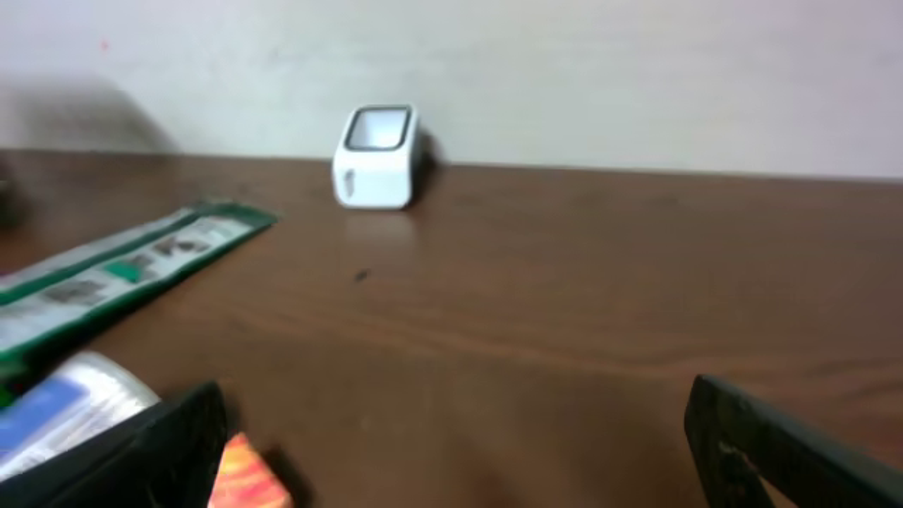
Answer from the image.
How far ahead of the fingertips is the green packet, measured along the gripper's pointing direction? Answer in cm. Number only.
26.8
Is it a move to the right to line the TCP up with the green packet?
no
